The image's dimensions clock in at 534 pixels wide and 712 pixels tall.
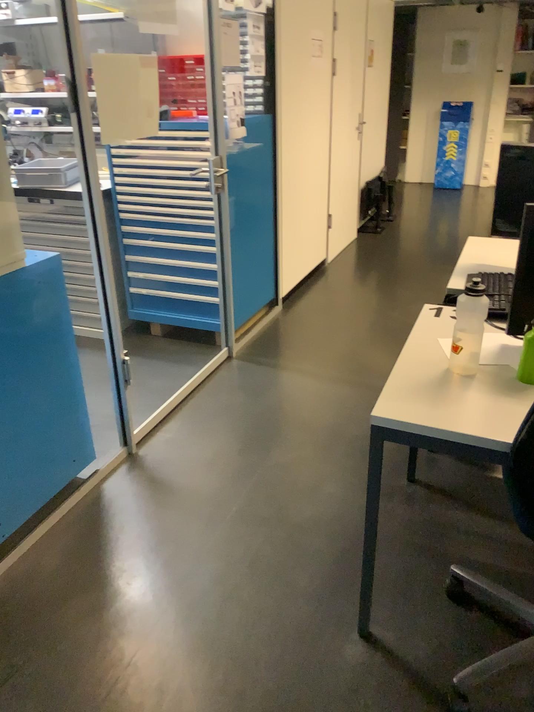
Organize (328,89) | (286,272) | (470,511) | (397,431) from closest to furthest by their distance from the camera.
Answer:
(397,431) < (470,511) < (286,272) < (328,89)

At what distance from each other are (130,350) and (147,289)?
0.40 m

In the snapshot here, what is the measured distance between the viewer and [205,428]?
8.89ft

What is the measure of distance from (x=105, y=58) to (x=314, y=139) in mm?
2480

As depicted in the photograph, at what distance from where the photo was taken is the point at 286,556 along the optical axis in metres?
1.97

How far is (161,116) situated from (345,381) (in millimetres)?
1980

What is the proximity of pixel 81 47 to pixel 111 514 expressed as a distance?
5.34 ft

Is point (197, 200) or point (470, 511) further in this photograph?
point (197, 200)

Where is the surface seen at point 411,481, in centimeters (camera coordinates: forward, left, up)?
(230, -57, -52)

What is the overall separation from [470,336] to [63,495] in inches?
61.7

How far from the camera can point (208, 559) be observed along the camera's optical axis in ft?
6.45

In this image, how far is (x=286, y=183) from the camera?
3.93 meters

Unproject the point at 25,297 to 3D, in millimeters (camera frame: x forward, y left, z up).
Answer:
(1906, 777, 163)

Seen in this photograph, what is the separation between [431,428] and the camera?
1344 millimetres

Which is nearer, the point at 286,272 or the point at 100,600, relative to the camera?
the point at 100,600

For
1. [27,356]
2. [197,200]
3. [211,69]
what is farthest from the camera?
[197,200]

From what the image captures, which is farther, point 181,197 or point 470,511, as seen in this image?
point 181,197

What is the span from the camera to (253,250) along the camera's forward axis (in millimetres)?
3664

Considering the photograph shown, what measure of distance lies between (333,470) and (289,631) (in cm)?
81

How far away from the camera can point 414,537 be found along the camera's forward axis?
6.65 ft

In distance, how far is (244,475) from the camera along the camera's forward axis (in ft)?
7.86

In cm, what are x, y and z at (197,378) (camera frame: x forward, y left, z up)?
(306, 35, -16)

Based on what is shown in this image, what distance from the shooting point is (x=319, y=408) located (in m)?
2.84
